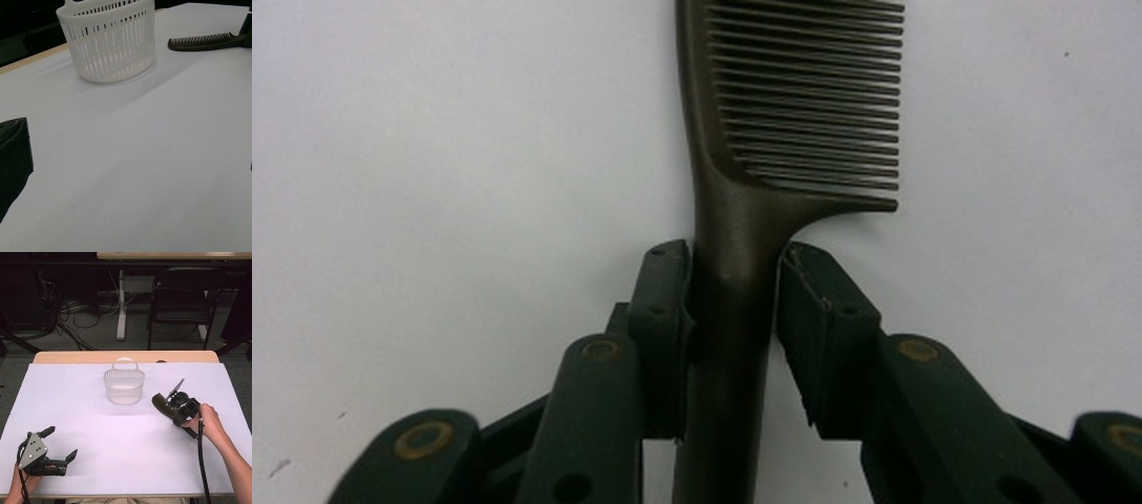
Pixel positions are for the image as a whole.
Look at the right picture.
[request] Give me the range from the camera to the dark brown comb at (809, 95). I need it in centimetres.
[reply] 8.4
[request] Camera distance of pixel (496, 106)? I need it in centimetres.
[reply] 10.3
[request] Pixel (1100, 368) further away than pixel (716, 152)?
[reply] Yes
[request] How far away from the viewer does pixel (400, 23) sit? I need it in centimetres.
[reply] 10.0
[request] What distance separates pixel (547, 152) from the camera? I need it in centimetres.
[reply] 10.4
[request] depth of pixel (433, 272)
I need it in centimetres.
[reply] 10.5
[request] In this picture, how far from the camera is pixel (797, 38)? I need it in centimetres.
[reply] 8.3
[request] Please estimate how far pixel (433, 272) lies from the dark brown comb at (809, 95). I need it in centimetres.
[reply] 9.1
